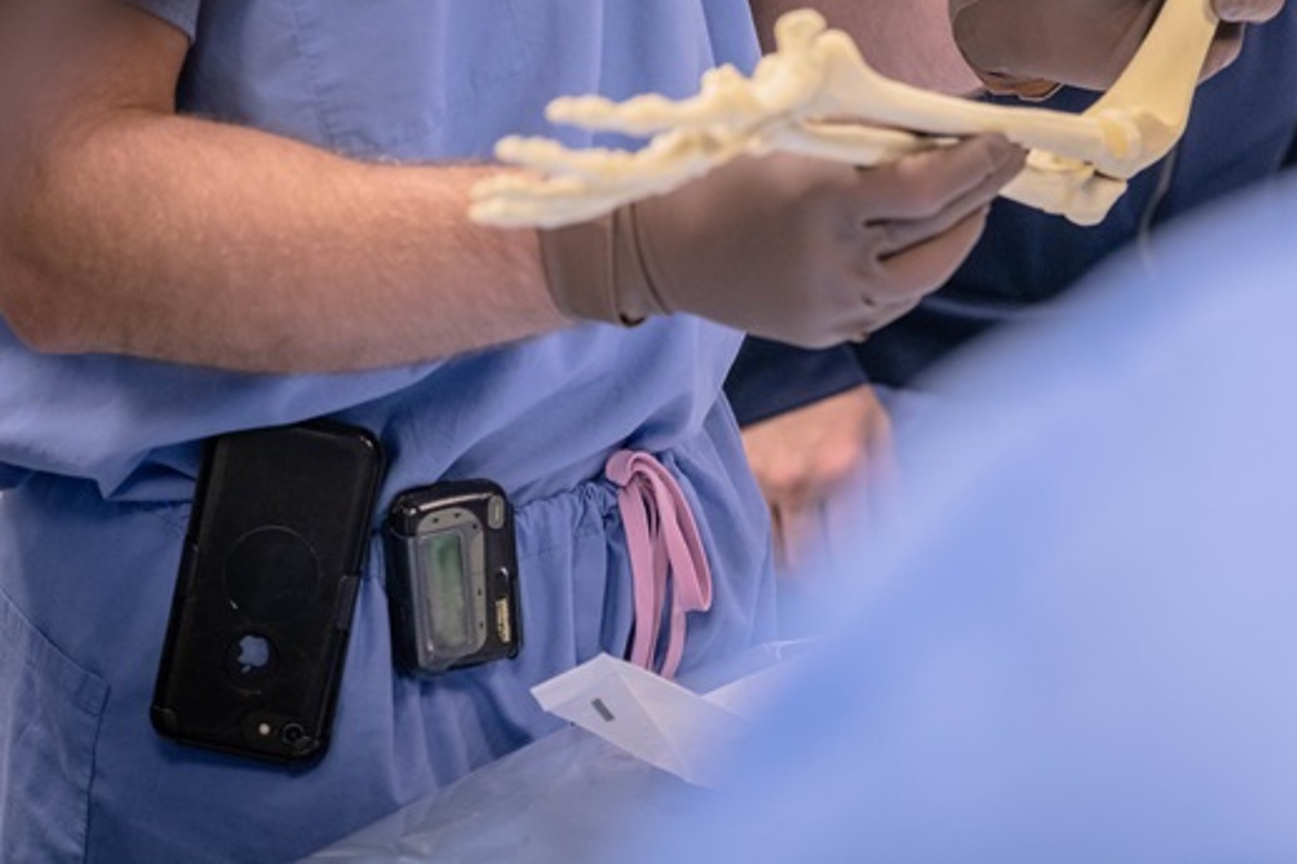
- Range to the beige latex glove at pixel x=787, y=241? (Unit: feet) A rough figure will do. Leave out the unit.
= 4
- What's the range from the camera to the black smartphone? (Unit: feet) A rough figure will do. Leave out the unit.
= 5
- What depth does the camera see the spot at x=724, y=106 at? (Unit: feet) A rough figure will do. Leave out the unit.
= 4
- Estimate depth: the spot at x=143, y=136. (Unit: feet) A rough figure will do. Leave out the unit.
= 5
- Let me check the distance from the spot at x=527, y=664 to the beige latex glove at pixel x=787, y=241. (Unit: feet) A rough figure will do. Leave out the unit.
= 1
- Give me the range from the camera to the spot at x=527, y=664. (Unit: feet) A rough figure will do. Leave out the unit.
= 5
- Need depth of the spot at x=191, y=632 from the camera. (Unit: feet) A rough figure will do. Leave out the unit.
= 5
